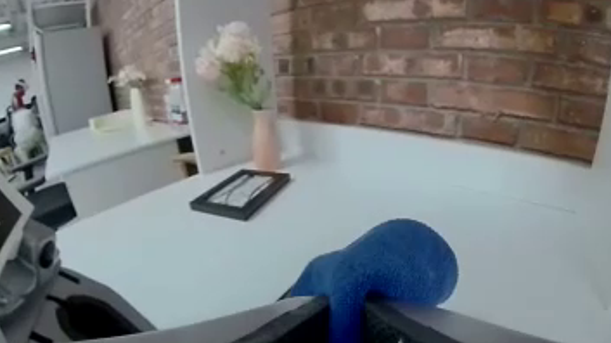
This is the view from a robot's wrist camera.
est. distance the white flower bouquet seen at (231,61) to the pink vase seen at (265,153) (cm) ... 19.4
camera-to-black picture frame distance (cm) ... 38.2
